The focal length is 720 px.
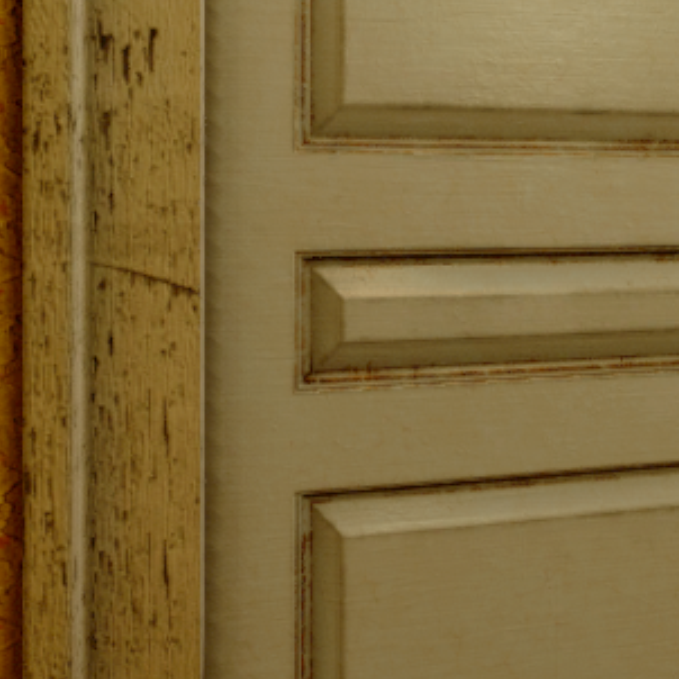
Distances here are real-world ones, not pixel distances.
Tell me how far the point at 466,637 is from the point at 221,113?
925 mm

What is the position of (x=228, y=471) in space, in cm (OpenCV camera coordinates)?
(-16, 19, 118)

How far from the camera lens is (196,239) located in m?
1.06

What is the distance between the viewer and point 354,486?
1.21 meters

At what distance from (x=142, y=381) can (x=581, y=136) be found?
79 centimetres

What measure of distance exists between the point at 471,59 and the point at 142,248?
579mm

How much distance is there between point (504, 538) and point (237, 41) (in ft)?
2.97

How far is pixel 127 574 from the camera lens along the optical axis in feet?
3.77

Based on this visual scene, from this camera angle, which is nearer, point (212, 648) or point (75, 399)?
point (75, 399)

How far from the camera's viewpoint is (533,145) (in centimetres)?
114

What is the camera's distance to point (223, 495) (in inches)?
46.9

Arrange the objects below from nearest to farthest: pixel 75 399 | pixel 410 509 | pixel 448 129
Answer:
pixel 75 399 → pixel 448 129 → pixel 410 509

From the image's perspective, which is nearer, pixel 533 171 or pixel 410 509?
pixel 533 171

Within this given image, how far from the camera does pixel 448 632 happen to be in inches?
49.8

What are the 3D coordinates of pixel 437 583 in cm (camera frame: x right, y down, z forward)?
(17, 38, 125)

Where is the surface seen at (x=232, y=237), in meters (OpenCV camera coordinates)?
(-0.16, -0.16, 1.12)

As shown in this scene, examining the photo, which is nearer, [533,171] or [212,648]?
[533,171]

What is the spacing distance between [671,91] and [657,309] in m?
0.38

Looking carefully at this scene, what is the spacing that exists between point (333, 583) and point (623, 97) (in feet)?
3.01

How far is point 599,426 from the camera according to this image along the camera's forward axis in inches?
48.1

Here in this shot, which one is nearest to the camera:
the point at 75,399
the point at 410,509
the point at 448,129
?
the point at 75,399

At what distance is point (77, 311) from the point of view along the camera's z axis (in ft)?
3.39

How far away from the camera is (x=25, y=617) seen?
1093 mm
